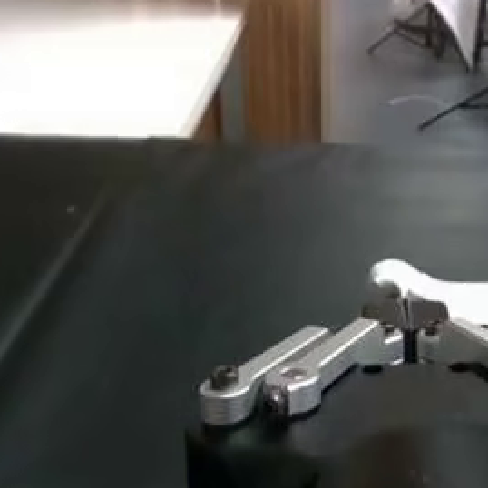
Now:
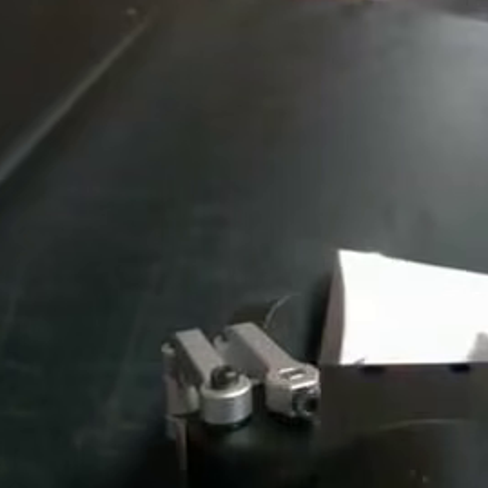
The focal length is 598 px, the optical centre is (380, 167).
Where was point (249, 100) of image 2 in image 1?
[201, 312]
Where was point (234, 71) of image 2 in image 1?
[184, 273]
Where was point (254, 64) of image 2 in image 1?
[206, 258]
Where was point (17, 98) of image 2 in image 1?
out of view
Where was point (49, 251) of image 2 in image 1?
out of view
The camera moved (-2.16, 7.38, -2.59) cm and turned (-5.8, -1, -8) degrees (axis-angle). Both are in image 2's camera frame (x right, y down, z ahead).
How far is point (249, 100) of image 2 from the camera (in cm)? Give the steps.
Same point in image 1: (201, 312)
Lens distortion: small
Corrected for the turn = (201, 312) rotated by (5.8, 1, 8) degrees = (201, 224)
Shift in y = 224 − 100 = 124 px
Pixels from centre = 224 − 167 = 57 px
Depth = (focal length × move down − pixels from centre × move ahead) / shift = (598 × 7.38 − 57 × (-2.59)) / 124 = (4413.24 − (-147.63)) / 124 = 4560.87 / 124 = 36.8 cm
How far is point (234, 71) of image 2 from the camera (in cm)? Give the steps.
Same point in image 1: (184, 273)
Lens distortion: small
Corrected for the turn = (184, 273) rotated by (5.8, 1, 8) degrees = (189, 184)
Shift in y = 184 − 71 = 113 px
Pixels from centre = 184 − 167 = 17 px
Depth = (focal length × move down − pixels from centre × move ahead) / shift = (598 × 7.38 − 17 × (-2.59)) / 113 = (4413.24 − (-44.03)) / 113 = 4457.27 / 113 = 39.4 cm
